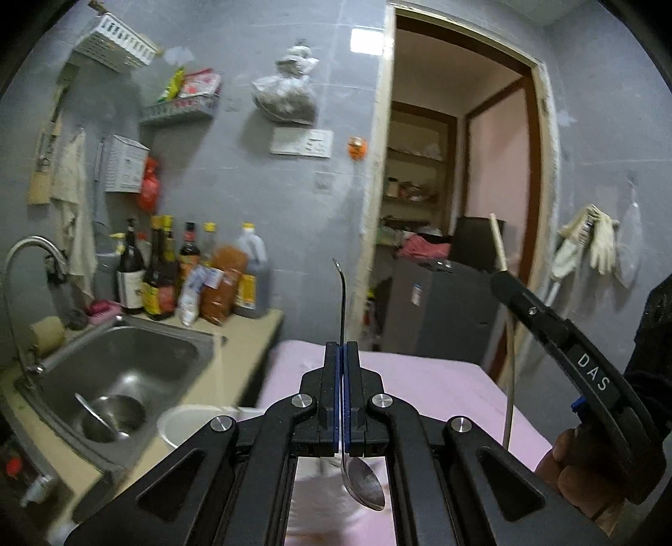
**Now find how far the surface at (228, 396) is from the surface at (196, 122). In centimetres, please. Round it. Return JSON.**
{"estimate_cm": 81}

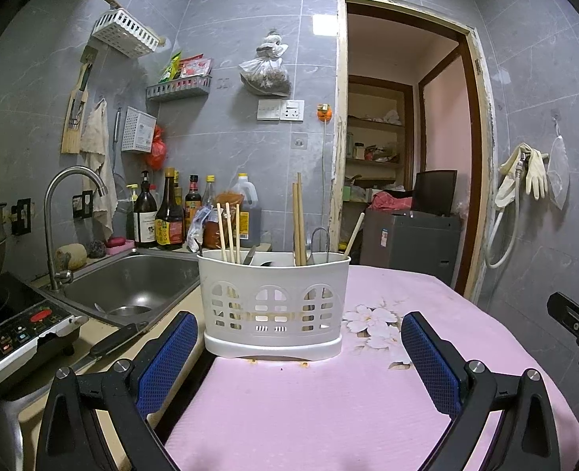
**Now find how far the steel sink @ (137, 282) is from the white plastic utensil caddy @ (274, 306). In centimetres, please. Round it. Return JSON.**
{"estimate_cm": 61}

